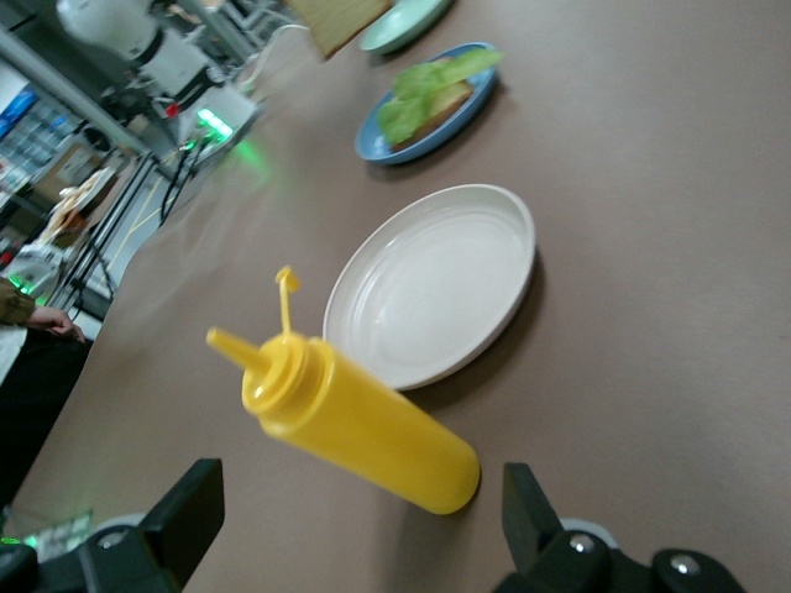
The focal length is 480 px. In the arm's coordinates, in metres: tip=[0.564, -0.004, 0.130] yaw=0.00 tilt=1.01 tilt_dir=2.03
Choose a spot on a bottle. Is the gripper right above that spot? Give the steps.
Bottle: pixel (312, 398)
Going straight down, the gripper lands at: (526, 554)
Error right in the picture: about -0.020 m
Error up in the picture: about 0.031 m
Picture right, in the arm's axes = (cos(yaw), sin(yaw)) = (cos(0.00), sin(0.00)) = (1.000, 0.000)
Picture up, in the arm's axes = (-sin(yaw), cos(yaw)) = (0.000, 1.000)
Move = error right * picture right + error up * picture up = -0.020 * (1.000, 0.000) + 0.031 * (0.000, 1.000) = (-0.020, 0.031) m
Target = tip + move = (0.564, -0.004) + (-0.020, 0.031) = (0.544, 0.027) m
Length of the move = sqrt((-0.020)^2 + 0.031^2) = 0.037 m
Lined up (within 0.02 m)? 0.037 >= 0.02, so no
